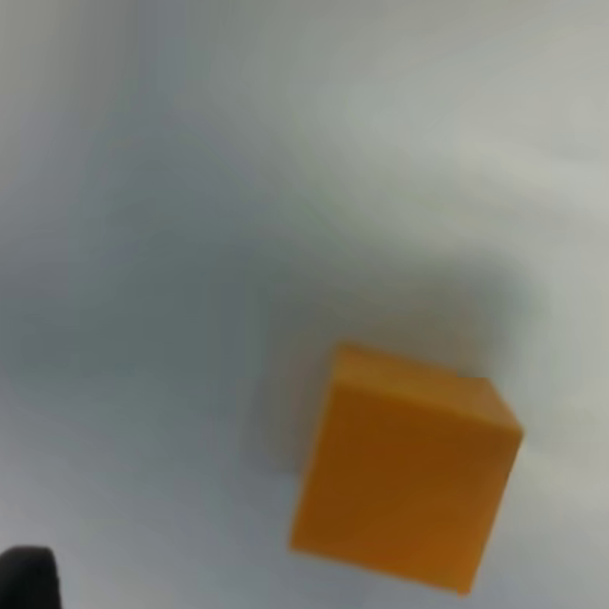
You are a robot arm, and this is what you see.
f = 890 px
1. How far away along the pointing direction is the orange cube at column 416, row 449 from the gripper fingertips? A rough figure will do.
6 cm
